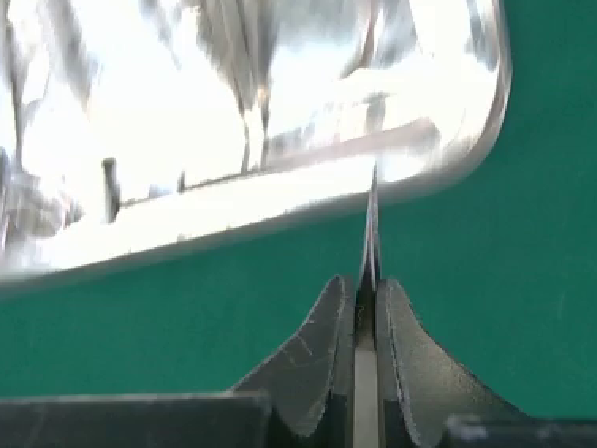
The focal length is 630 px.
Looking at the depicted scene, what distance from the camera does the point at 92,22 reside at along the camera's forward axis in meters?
0.213

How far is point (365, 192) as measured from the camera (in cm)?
23.1

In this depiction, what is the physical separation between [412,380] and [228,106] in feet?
0.510

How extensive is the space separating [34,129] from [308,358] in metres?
0.179

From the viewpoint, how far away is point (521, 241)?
0.233 meters

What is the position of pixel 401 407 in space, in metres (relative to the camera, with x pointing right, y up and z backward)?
(0.012, -0.022, -0.074)

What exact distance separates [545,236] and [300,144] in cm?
10.0

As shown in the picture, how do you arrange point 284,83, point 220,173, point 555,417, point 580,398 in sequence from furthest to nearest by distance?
point 580,398 → point 220,173 → point 284,83 → point 555,417

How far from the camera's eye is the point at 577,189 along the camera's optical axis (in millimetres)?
219

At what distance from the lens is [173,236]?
0.252 metres

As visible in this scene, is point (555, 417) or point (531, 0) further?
point (531, 0)

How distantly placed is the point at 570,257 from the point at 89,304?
0.659ft

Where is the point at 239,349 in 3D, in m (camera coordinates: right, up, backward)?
(-0.025, -0.055, -0.280)

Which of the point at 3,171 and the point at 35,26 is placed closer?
the point at 35,26

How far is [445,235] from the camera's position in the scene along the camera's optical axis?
0.236 m

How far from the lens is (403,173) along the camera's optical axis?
0.738 feet

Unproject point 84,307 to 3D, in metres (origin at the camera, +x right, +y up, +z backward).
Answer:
(-0.091, -0.036, -0.279)

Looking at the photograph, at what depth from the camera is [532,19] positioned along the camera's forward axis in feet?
0.633

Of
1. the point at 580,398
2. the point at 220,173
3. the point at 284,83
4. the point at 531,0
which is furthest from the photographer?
the point at 580,398

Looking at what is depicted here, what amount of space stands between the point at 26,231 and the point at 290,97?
0.121 meters

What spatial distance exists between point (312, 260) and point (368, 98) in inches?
2.80

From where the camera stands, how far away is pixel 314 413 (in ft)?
0.240
